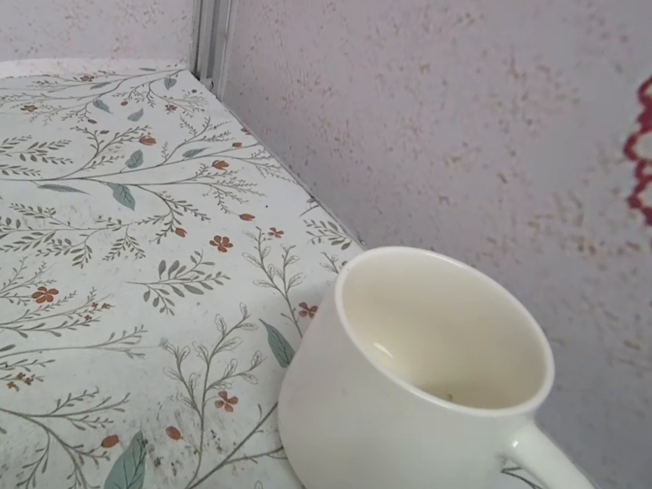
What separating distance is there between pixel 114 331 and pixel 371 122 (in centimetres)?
28.3

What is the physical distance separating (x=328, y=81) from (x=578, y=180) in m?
0.23

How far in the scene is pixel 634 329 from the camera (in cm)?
31.2

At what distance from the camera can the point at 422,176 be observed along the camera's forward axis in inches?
15.94

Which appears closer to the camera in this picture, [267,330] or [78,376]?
[78,376]

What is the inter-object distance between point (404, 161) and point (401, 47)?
0.268 ft

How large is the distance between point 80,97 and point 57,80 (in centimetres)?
4.7

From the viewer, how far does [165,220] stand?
1.109ft

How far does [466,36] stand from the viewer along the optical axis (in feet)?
1.17

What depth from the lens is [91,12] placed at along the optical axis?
0.51 meters

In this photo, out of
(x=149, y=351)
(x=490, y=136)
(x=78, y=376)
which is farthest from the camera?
(x=490, y=136)

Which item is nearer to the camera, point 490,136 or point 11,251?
point 11,251

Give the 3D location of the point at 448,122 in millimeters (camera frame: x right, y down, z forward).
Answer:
(81, -81, 379)

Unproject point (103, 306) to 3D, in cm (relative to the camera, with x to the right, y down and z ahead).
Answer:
(-13.4, 3.5, 26.0)

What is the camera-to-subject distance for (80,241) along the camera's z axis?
0.30 meters

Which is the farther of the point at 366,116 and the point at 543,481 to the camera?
the point at 366,116

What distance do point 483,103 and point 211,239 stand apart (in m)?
0.20

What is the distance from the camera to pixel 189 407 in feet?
0.76

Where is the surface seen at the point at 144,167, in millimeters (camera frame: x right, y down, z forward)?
(-156, -63, 381)

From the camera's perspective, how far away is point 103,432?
20.5 centimetres

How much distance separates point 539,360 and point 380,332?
0.07m

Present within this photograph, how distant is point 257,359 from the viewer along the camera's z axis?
0.877 ft

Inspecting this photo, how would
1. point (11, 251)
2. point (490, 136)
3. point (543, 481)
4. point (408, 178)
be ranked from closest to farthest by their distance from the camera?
point (543, 481) < point (11, 251) < point (490, 136) < point (408, 178)
